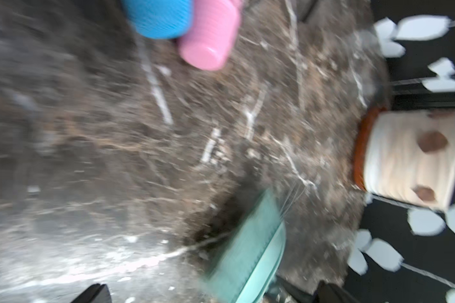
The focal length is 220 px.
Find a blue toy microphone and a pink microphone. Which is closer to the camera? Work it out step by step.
Blue toy microphone: pixel (157, 5), depth ~ 13.7 cm
Pink microphone: pixel (206, 45), depth ~ 16.2 cm
Compare the depths: 13.7 < 16.2
Closer: blue toy microphone
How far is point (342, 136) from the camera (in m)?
0.477
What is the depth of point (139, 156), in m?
0.182
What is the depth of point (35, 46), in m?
0.129
